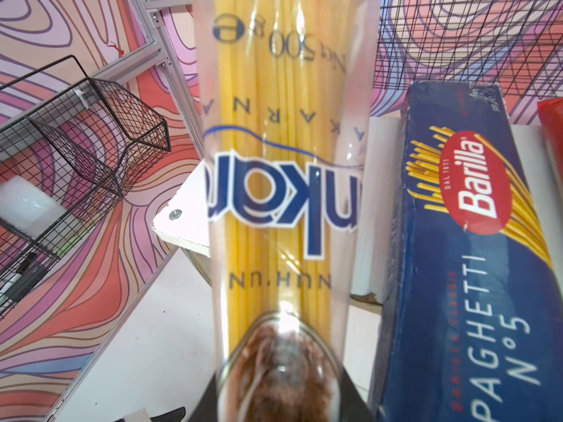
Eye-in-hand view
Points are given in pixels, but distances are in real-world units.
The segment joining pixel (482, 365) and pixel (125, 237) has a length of 0.657 metres.
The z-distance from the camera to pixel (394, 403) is 0.092 metres.
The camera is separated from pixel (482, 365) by 0.091 metres.
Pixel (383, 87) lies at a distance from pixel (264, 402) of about 0.491 metres.
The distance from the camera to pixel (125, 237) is 0.564 metres.
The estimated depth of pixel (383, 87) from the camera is 0.433 metres.
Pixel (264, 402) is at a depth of 0.055 metres.
